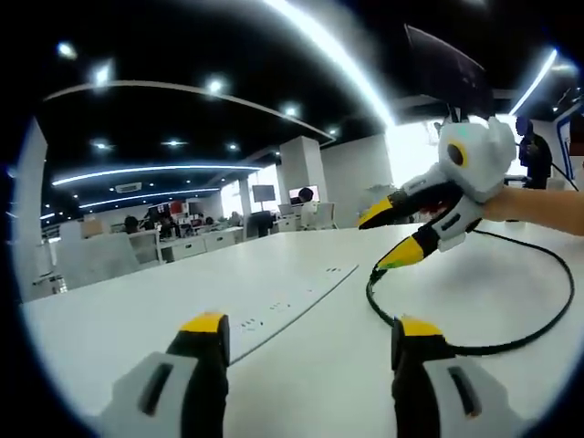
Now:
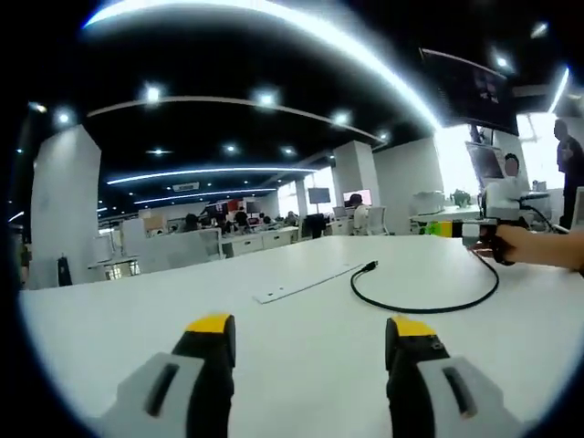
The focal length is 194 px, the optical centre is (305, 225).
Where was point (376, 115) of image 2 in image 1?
[327, 108]
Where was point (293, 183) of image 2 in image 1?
[236, 183]
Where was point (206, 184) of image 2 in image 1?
[149, 184]
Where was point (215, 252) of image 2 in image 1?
[154, 258]
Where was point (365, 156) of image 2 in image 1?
[312, 152]
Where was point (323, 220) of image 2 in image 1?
[270, 218]
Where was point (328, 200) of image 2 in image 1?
[272, 198]
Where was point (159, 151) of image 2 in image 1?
[104, 146]
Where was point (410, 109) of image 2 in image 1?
[363, 104]
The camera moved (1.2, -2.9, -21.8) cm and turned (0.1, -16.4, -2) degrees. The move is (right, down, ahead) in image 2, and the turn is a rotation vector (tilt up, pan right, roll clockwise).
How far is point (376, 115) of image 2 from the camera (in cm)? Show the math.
In image 1: (327, 108)
Lens distortion: too large to triangulate
Estimated depth ≈ 337.4 cm
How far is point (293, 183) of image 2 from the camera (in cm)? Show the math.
In image 1: (236, 183)
Lens distortion: small
Without the rotation = (236, 183) rotated by (-0.1, 16.4, 2) degrees = (296, 184)
Shift in x = 296 - 293 = 3 px, too small to triangulate
Estimated depth ≈ 631.9 cm
